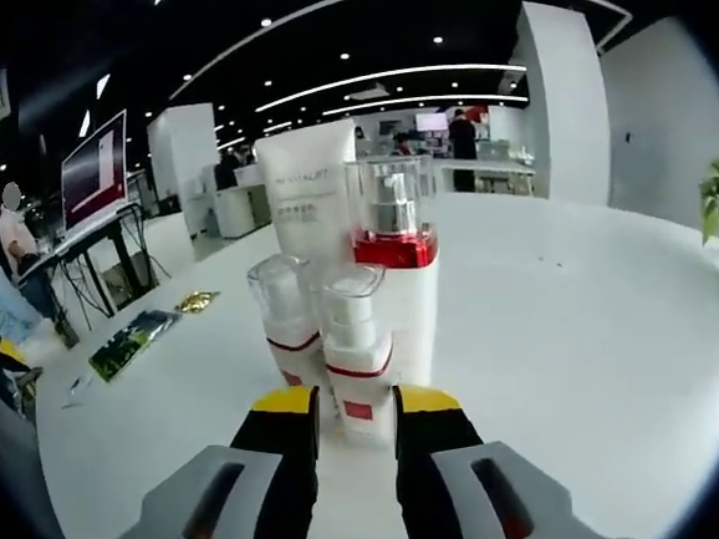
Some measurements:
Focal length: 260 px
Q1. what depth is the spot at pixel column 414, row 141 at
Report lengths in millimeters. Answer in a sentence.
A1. The range from the camera to the spot at pixel column 414, row 141 is 4365 mm.

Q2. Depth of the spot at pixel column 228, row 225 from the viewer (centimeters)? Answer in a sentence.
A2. Along the camera's viewing axis, the spot at pixel column 228, row 225 is 340 cm out.

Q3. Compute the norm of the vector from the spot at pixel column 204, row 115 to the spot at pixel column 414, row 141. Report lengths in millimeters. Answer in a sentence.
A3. Between the spot at pixel column 204, row 115 and the spot at pixel column 414, row 141, the distance is 3855 mm.

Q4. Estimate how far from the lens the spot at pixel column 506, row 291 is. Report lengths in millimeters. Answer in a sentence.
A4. The z-distance from the camera to the spot at pixel column 506, row 291 is 291 mm.

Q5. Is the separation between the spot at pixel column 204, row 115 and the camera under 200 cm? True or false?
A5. False.

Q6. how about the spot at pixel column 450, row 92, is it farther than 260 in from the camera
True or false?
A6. False.

